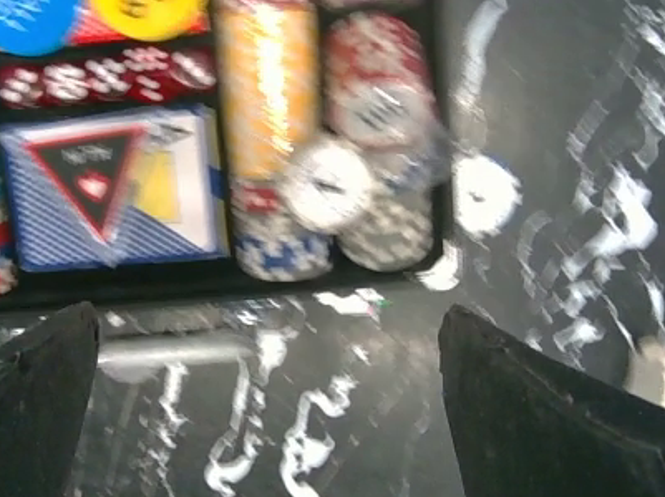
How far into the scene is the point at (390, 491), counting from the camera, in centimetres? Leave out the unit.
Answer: 35.4
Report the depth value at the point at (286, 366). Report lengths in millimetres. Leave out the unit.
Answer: 334
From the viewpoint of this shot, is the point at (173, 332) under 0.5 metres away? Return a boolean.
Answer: True
